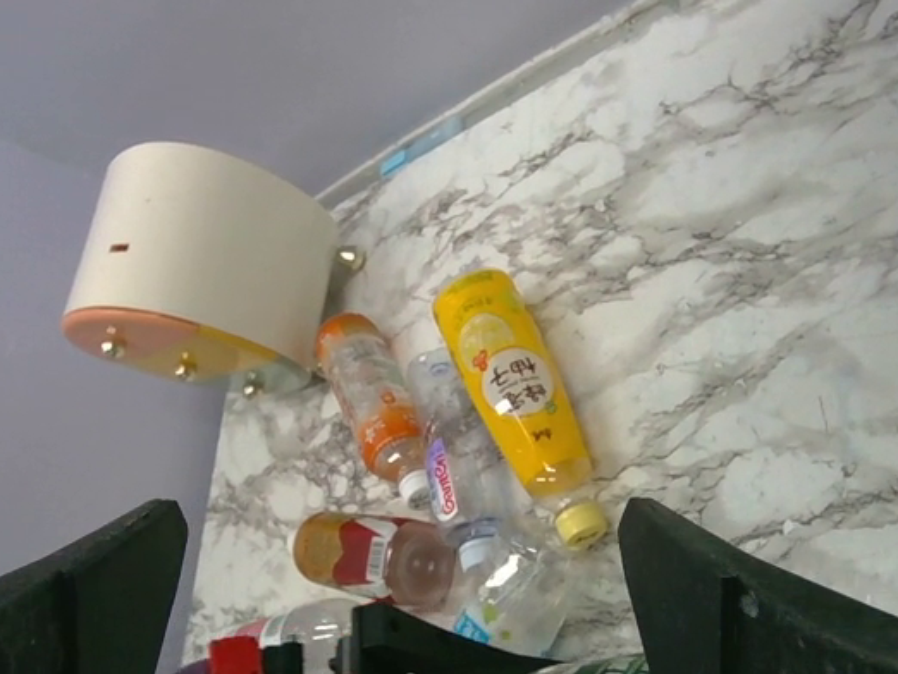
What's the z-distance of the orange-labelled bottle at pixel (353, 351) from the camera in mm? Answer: 673 millimeters.
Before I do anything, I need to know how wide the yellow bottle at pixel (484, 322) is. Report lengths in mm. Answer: 56 millimeters.
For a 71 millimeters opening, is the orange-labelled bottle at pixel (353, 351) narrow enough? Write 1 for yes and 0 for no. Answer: 1
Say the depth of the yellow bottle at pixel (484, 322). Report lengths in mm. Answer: 537 millimeters.
